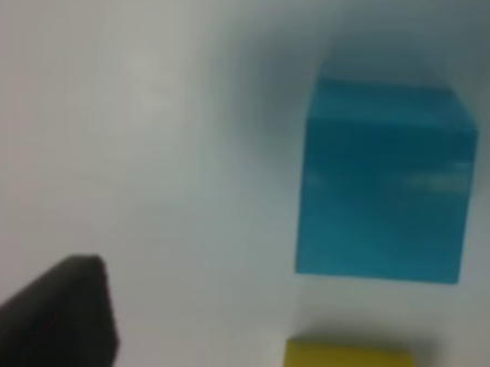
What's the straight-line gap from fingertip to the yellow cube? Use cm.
Around 9.6 centimetres, I'd say.
